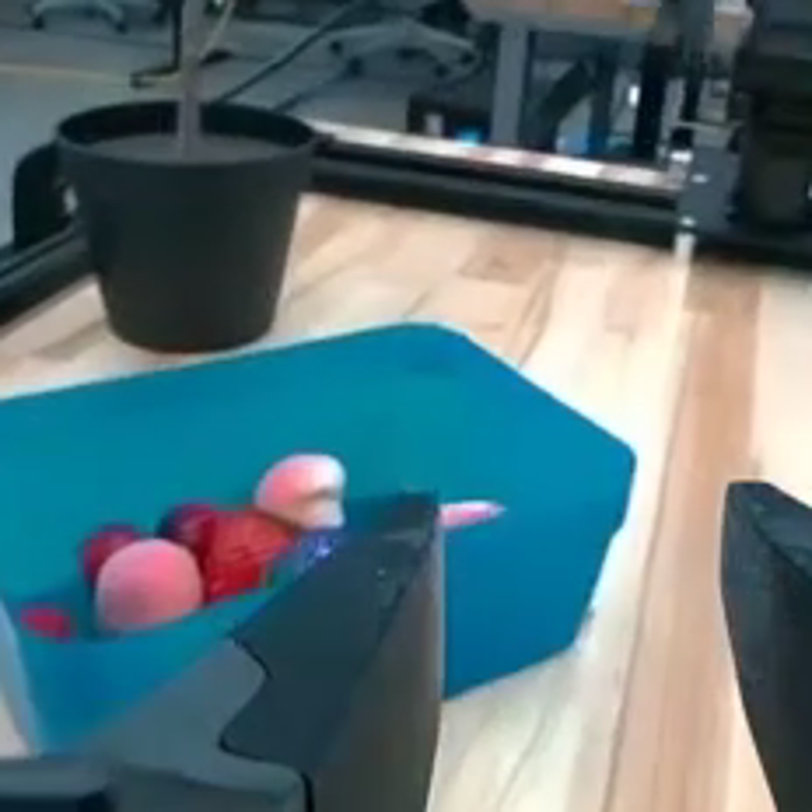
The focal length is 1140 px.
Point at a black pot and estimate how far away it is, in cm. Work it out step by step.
Location: (187, 218)
Edges: (78, 227), (292, 227)
Apparent size = 292 - 78 = 214 px
Physical size ≈ 9.9 cm
Depth = focal length * physical size / apparent size = 1140 * 9.9 / 214 = 52.7 cm
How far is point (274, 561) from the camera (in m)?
0.346
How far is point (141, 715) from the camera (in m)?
0.064
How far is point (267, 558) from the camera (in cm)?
35.0
